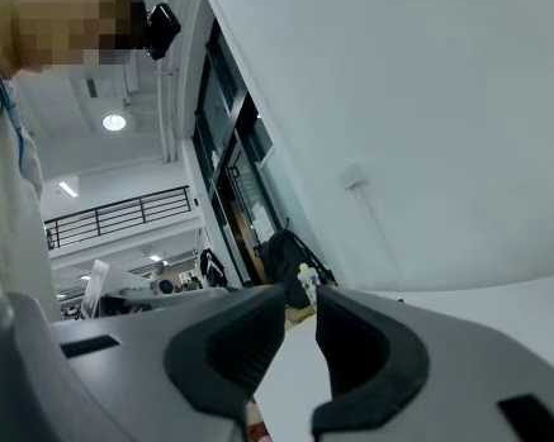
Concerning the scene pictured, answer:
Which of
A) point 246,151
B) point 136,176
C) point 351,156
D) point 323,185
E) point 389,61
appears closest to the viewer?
point 389,61

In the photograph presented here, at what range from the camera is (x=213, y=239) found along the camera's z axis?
414.3 centimetres

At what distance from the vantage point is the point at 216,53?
2.430 meters

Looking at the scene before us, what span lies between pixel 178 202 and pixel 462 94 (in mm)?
5605

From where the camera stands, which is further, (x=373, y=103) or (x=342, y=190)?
(x=342, y=190)

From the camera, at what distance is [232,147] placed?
254.0 cm

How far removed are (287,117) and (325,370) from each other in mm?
1127

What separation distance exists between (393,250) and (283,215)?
1.419 meters

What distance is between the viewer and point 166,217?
4794 millimetres

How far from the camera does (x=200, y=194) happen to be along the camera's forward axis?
438.4 cm

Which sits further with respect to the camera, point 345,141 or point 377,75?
point 345,141

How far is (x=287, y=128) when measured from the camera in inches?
39.72

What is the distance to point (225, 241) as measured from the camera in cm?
419.4

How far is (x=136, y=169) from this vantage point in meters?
4.720

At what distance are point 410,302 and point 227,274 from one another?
150.39 inches

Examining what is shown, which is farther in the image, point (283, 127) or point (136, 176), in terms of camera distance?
point (136, 176)

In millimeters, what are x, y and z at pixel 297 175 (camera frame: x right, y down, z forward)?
(110, -252, 1028)

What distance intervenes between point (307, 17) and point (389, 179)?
2.875 feet

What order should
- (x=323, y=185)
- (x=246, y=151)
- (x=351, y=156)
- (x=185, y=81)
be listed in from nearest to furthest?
1. (x=351, y=156)
2. (x=323, y=185)
3. (x=246, y=151)
4. (x=185, y=81)

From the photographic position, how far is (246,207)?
9.109ft

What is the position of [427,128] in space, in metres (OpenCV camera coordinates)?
(0.458, -0.273, 0.432)

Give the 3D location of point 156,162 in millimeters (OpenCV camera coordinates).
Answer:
(-3548, -1590, 5016)

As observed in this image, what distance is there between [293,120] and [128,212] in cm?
529.4
